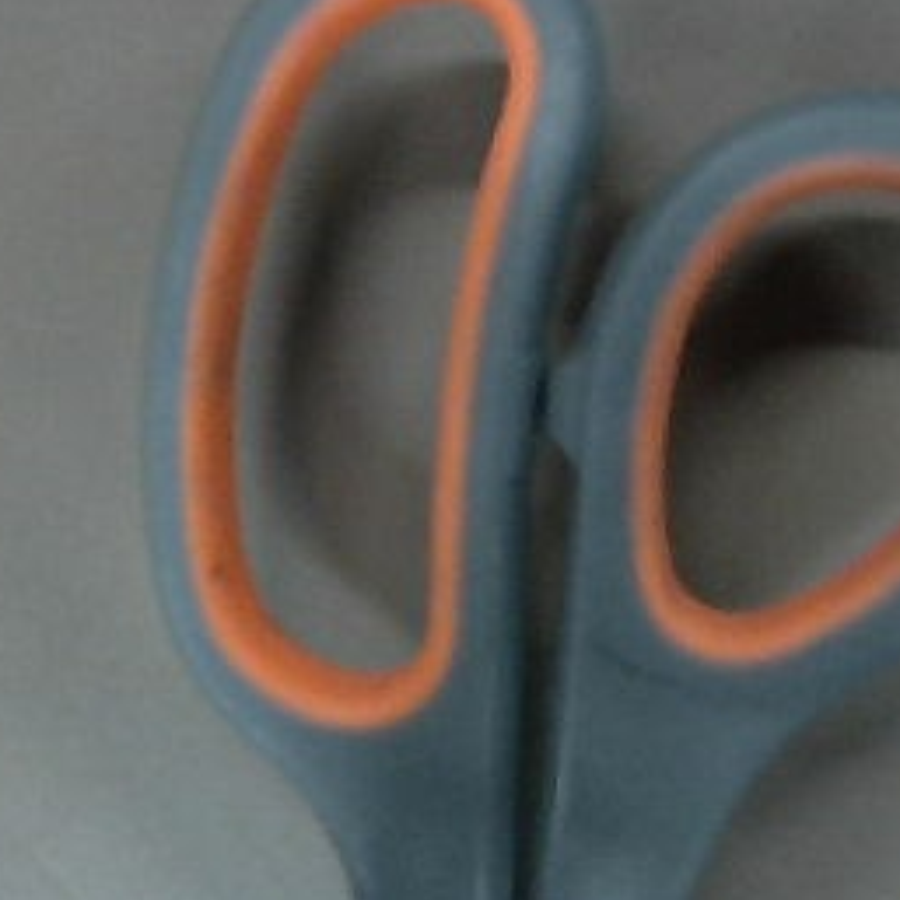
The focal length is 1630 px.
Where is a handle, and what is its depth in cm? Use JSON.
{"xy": [400, 754], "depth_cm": 14.8}
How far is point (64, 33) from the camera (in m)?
0.157
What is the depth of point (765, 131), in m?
0.142
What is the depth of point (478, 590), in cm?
14.6
